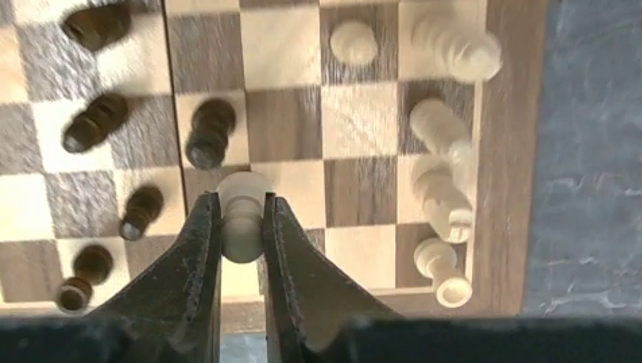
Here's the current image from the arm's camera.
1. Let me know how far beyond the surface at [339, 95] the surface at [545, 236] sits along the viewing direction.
Approximately 59 mm.
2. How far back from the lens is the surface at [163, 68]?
Approximately 219 mm.
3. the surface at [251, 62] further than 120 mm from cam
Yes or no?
Yes.
